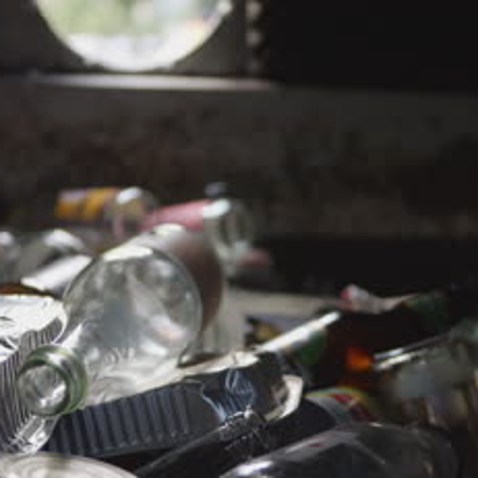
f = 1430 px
<question>how wide would u say the clear plastic bottle near [125, 319] is
(Unit: centimeters)</question>
<answer>About 8.6 cm</answer>
<question>Determine the physical width of the amber beer bottle near [367, 336]. (Unit: centimeters)</question>
<answer>About 5.5 cm</answer>
<question>Tell me the distance from the viewpoint to the amber beer bottle near [367, 336]. (Unit: centimeters)</question>
<answer>About 103.1 cm</answer>
